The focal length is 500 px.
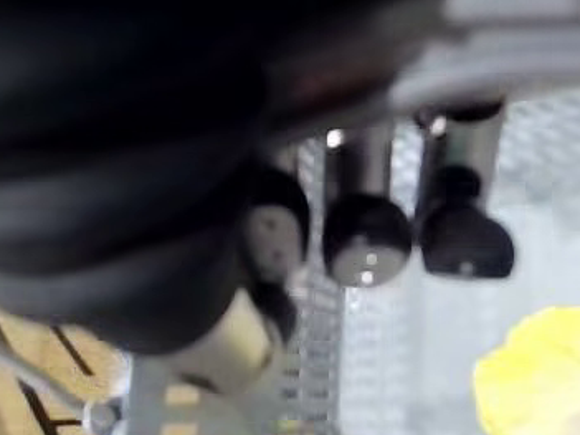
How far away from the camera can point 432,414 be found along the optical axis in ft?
0.949

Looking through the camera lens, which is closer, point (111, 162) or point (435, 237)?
point (111, 162)

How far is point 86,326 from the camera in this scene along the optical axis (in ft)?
0.229

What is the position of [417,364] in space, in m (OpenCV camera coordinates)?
(0.079, 0.091, 0.303)

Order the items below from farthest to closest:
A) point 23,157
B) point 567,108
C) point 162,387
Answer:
point 567,108, point 162,387, point 23,157

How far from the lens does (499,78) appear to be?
0.065 meters

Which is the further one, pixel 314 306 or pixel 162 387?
pixel 314 306

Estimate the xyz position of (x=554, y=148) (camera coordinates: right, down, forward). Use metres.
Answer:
(0.150, -0.038, 0.297)

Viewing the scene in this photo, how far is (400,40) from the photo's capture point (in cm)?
6.4

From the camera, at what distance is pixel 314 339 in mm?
304

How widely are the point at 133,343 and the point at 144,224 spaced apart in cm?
2.6

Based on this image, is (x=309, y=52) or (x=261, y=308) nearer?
(x=309, y=52)

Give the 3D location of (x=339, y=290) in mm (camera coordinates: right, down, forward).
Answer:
(34, 50, 335)

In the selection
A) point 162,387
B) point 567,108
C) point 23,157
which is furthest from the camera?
point 567,108

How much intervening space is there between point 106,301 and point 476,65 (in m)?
0.055

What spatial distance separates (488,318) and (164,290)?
26.5cm

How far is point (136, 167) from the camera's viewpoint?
5.7 cm

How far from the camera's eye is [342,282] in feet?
0.361

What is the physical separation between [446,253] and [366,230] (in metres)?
0.020

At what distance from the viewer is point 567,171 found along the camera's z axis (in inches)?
11.42

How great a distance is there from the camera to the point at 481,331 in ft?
0.950

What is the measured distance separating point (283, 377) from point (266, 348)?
180mm
